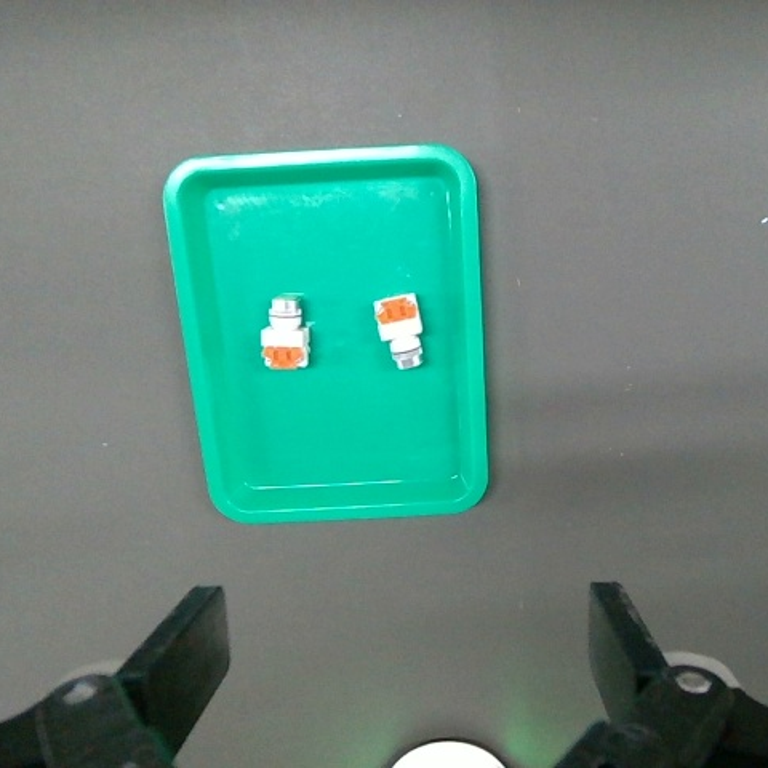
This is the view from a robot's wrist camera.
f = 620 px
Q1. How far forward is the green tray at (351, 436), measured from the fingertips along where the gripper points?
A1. Around 43.5 centimetres

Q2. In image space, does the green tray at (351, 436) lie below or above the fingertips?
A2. Above

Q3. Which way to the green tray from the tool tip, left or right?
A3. Left

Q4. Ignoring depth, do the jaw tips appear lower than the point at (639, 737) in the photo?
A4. No

